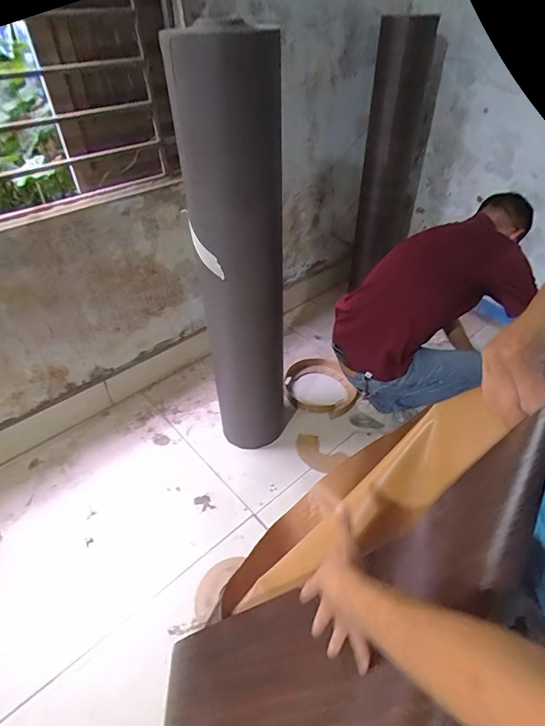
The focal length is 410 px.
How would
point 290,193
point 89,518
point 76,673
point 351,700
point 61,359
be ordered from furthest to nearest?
point 290,193
point 61,359
point 89,518
point 76,673
point 351,700

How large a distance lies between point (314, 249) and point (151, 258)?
1036mm

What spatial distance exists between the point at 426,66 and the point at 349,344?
132.3 cm

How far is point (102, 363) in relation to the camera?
1.683 meters

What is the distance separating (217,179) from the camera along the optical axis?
36.69 inches

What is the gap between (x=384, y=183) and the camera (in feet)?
6.471

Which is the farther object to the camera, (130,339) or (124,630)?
(130,339)

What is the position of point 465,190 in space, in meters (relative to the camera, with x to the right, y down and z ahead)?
(1.017, -0.912, 2.148)

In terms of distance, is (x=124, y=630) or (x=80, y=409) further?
(x=80, y=409)

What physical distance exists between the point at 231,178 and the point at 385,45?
134.9cm

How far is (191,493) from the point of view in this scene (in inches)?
57.15

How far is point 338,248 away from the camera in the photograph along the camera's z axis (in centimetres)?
241.8

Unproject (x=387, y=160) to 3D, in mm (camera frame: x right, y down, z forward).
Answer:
(543, -960, 1931)

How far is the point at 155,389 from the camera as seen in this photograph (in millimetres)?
1863

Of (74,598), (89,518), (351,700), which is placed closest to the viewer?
(351,700)

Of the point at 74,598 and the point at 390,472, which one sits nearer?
the point at 390,472

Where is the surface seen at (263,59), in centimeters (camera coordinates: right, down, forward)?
(-1.9, -64.7, 86.8)

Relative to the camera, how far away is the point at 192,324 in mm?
1934

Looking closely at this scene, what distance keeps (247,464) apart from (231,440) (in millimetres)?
115

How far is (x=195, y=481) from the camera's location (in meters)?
1.490

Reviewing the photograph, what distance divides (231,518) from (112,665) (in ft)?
1.644

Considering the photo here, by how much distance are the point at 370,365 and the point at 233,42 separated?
0.928 m

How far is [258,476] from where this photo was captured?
1.504m
